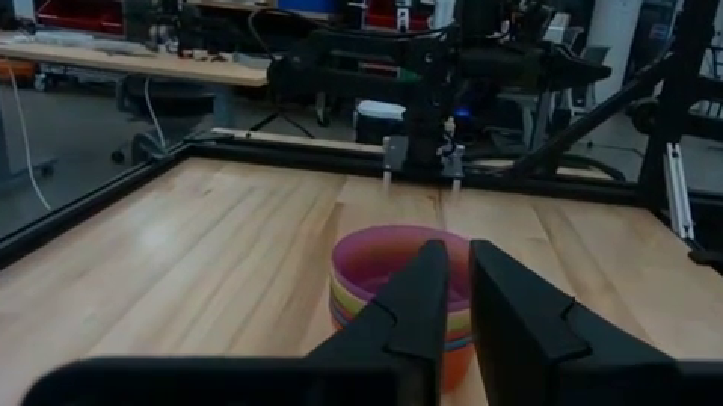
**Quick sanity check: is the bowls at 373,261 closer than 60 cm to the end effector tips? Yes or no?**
yes

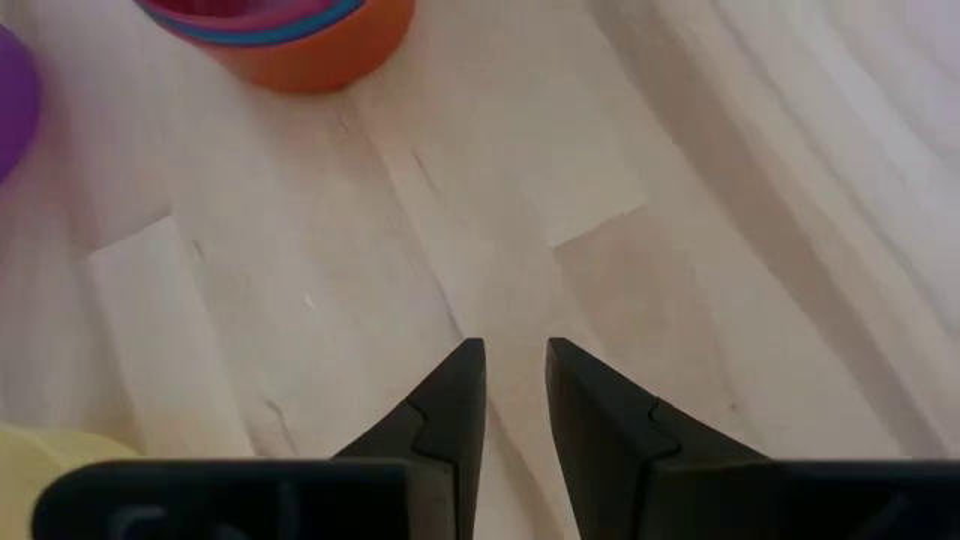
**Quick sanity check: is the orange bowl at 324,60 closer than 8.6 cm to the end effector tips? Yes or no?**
no

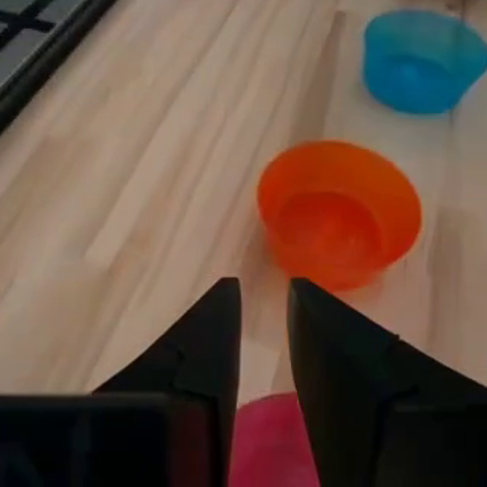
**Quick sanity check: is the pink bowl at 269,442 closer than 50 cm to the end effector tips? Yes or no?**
yes

